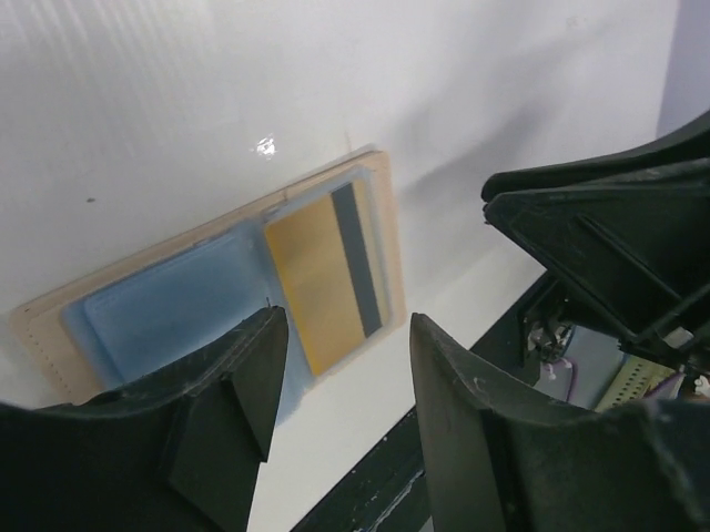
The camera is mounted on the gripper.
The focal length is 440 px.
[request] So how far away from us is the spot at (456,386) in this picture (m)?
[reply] Maybe 0.082 m.
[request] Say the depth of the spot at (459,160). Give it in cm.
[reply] The spot at (459,160) sits about 26.0 cm away.
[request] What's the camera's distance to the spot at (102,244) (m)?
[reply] 0.137 m from the camera.
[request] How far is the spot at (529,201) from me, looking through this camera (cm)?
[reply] The depth is 17.8 cm.
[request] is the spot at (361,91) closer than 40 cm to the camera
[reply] Yes.
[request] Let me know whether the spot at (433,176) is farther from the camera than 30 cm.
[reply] No.
